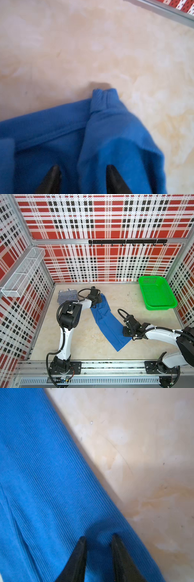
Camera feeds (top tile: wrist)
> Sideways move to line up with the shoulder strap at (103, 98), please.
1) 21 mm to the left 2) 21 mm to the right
2)
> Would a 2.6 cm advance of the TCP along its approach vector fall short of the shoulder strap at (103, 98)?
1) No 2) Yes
2)
